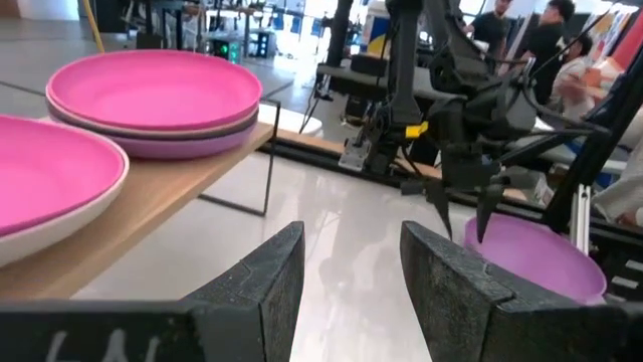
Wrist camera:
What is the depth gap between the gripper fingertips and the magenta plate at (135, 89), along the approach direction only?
27.1cm

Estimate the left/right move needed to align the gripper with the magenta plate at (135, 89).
Left by 21.9cm

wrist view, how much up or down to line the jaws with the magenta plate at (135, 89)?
Up by 3.2cm

